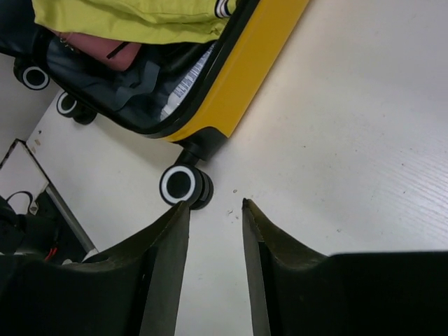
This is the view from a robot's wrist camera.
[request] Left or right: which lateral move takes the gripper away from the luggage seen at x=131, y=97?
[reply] Right.
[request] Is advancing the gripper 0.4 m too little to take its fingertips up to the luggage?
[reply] No.
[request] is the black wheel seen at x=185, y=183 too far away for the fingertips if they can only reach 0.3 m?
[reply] No.
